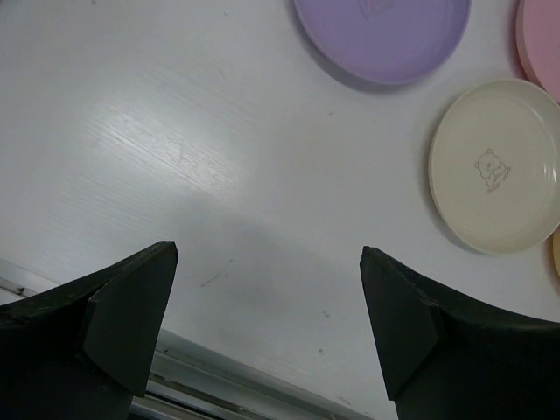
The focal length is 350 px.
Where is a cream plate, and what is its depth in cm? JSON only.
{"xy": [494, 185], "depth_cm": 40.4}
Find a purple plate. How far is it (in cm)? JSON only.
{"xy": [386, 41], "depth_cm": 36.2}
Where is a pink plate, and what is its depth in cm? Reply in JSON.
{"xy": [537, 26], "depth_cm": 40.3}
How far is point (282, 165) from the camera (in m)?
0.347
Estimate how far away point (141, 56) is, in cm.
31.3
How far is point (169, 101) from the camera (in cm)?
32.0
